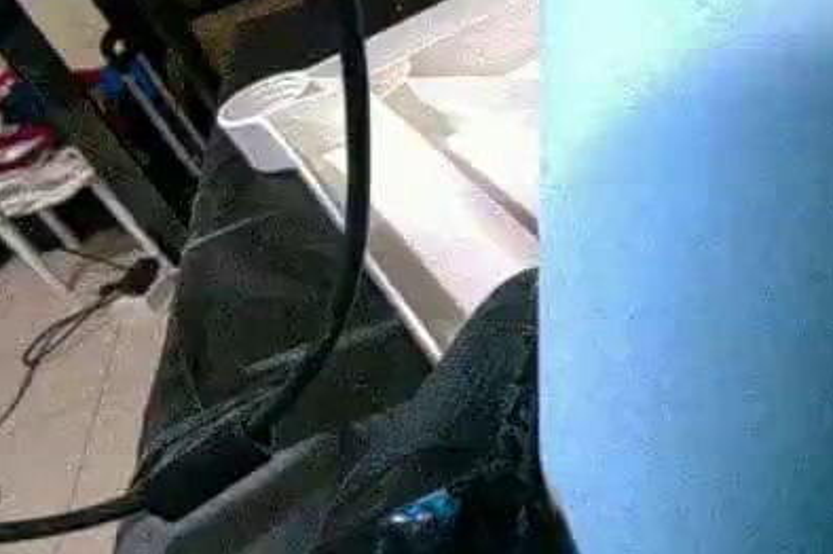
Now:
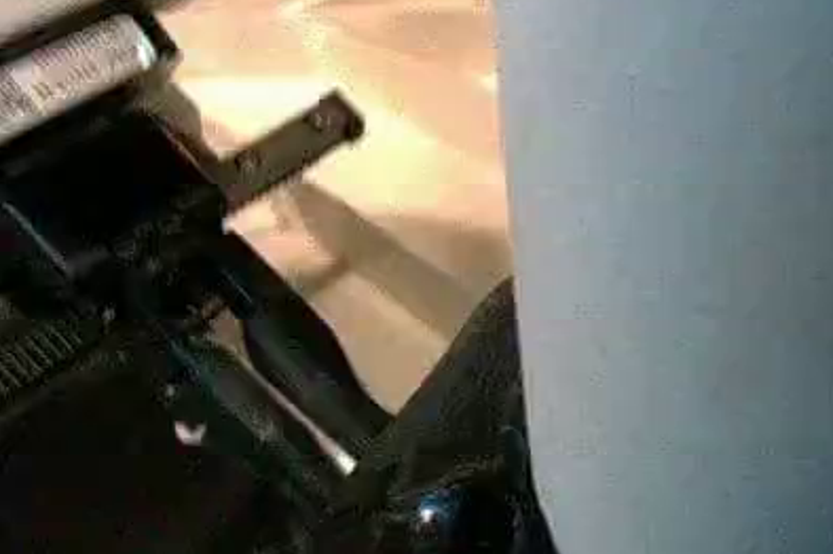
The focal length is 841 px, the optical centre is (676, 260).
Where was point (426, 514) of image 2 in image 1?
on the gripper
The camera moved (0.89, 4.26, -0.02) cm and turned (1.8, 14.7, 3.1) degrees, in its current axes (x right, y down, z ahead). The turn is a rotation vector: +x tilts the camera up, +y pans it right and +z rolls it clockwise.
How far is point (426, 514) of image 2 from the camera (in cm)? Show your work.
Same point in image 1: it moves with the camera, so can't triangulate
Estimated depth ≈ 6.6 cm
